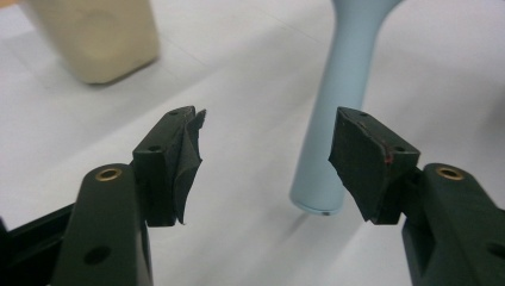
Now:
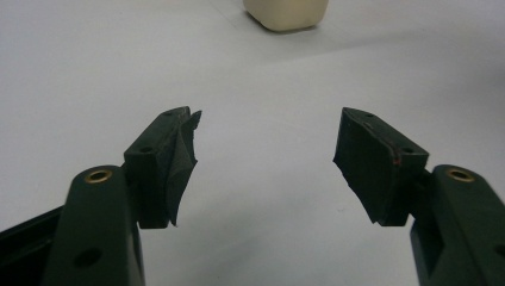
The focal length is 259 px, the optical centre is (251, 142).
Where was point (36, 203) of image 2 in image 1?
out of view
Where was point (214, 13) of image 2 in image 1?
[21, 69]
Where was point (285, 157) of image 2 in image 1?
out of view
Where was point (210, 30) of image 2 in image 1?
[11, 104]
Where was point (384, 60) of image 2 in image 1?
[237, 90]
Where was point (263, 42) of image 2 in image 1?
[88, 105]
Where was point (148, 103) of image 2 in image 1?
out of view
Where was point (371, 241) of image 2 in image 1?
out of view
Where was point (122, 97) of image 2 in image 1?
out of view
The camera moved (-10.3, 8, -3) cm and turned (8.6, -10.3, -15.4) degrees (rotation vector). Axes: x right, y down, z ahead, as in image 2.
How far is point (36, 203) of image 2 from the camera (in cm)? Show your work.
In image 1: out of view, so can't triangulate
Estimated depth ≈ 13.7 cm
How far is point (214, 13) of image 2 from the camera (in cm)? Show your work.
In image 1: (21, 69)
Lens distortion: small
Corrected for the turn = (21, 69) rotated by (-8.6, 10.3, 15.4) degrees = (118, 72)
Parallax in x = 118 - 214 = -96 px
Pixels from centre = 118 - 251 = -133 px
Depth = (focal length * move right - pixels from centre * move ahead) / parallax = (259 * (-10.3) - (-133) * (-3)) / (-96) = (-2667.7 - 399) / (-96) = -3066.7 / (-96) = 31.9 cm
